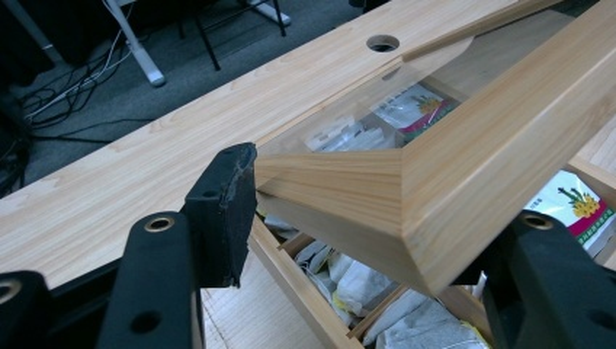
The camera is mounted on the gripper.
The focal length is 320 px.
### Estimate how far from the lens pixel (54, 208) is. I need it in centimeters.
33.6

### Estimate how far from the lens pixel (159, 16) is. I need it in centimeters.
191.4

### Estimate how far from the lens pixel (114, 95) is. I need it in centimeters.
155.3

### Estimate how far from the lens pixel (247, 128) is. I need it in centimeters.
39.0

